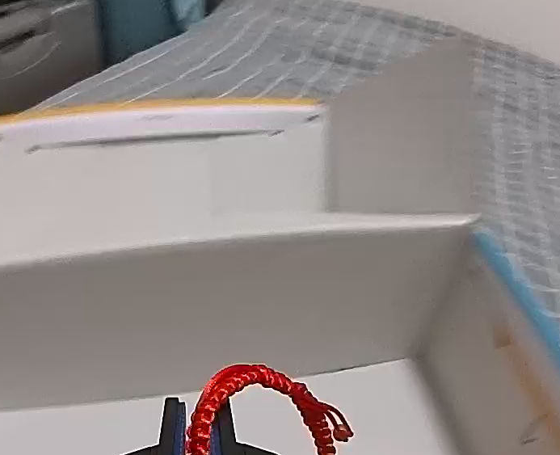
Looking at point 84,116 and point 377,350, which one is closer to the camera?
point 377,350

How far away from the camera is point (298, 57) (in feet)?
3.119

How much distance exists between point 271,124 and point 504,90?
27.04 inches

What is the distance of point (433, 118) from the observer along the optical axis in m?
0.330

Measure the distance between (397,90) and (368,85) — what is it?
2.09 inches

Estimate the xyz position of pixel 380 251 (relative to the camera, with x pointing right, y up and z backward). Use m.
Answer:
(0.057, -0.013, -0.277)

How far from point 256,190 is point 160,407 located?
248 millimetres

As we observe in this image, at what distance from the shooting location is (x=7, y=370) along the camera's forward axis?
0.813ft

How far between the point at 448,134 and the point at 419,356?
0.523 ft

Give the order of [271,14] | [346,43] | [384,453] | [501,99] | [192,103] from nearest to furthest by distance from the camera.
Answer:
[384,453] < [192,103] < [501,99] < [346,43] < [271,14]

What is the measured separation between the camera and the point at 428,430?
302 millimetres

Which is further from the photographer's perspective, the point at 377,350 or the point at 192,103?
the point at 192,103

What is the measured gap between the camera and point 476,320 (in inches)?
11.28

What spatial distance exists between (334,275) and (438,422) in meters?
0.133

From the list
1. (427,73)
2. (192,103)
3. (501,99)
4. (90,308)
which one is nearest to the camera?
(90,308)

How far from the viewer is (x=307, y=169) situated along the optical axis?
49.8 cm

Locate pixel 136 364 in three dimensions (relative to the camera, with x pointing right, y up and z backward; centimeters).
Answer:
(-8.4, -8.0, -27.4)

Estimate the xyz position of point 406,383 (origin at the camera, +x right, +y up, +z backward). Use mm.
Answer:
(92, -106, -332)

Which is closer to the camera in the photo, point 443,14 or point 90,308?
point 90,308

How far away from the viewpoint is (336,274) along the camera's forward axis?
0.909ft

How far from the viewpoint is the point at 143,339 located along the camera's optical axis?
0.866 feet

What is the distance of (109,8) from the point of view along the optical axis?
2.872 ft

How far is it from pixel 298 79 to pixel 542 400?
2.403 ft
